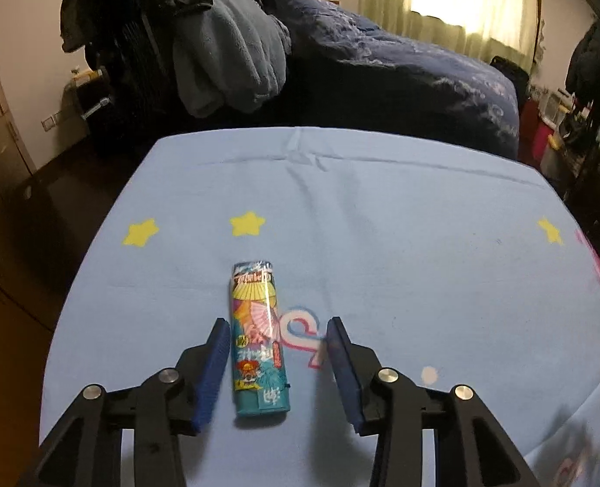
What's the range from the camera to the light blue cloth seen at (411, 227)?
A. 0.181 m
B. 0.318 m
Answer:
A
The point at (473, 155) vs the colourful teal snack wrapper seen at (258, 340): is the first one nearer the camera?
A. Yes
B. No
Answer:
B
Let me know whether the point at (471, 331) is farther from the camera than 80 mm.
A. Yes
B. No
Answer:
A
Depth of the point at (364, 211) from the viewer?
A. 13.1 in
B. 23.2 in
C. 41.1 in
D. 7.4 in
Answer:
D
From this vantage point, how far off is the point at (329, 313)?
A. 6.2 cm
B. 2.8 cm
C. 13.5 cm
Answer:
C
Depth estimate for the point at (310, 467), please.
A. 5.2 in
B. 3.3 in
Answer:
B
